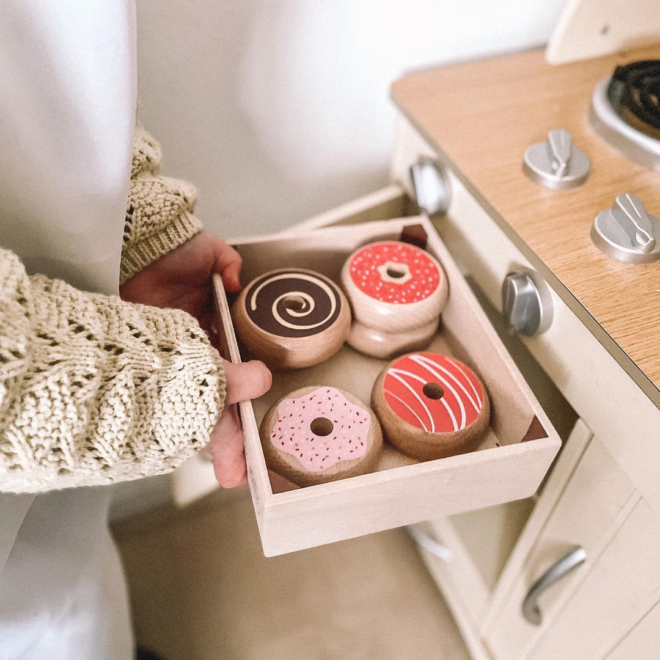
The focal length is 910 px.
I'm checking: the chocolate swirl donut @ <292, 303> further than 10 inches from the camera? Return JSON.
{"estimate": true}
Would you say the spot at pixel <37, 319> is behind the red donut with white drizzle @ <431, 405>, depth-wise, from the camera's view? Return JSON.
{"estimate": false}
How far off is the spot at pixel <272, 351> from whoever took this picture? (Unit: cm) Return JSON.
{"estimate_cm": 50.7}
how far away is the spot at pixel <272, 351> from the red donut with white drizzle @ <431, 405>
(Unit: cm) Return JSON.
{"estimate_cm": 9.2}
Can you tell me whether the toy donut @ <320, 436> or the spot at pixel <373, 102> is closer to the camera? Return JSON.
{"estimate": "toy donut @ <320, 436>"}
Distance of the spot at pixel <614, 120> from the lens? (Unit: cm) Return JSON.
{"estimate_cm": 55.1}
